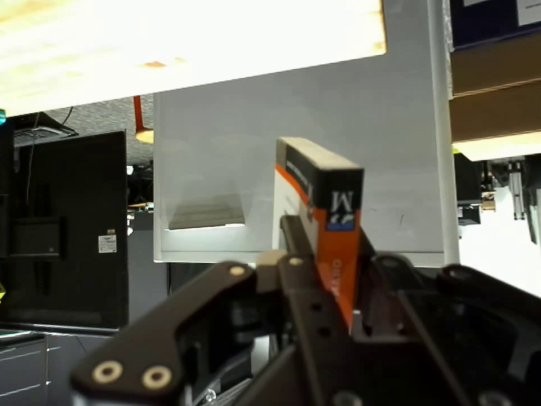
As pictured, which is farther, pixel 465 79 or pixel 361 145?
pixel 361 145

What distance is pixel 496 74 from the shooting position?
86.3 cm

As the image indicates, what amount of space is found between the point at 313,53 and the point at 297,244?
0.546 meters

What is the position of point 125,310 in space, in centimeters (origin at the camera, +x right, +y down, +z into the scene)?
(-57.8, 43.1, 162.1)

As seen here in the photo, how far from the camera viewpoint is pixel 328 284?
13.8cm

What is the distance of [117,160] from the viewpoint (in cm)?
171.3

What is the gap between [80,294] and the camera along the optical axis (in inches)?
65.65

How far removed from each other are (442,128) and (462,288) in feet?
4.238

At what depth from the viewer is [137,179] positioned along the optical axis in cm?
512.5

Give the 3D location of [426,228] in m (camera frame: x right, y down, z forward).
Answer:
(0.463, 0.077, 1.264)

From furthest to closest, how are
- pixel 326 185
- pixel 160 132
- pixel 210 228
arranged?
pixel 160 132 → pixel 210 228 → pixel 326 185

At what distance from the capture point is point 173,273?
6.453 m

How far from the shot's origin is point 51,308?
67.23 inches

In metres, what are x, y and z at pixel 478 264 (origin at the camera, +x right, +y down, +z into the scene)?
(2.761, 0.817, 5.689)

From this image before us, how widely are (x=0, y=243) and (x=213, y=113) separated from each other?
110.1 centimetres

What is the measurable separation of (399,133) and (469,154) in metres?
0.322

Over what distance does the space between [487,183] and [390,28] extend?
201.02 inches

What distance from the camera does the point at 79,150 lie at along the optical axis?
177.6cm

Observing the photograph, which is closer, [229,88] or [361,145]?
[361,145]

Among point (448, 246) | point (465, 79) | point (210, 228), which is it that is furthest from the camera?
point (210, 228)

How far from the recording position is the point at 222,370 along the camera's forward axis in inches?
4.47

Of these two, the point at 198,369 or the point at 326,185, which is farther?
the point at 326,185

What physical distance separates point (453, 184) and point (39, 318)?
1690 mm
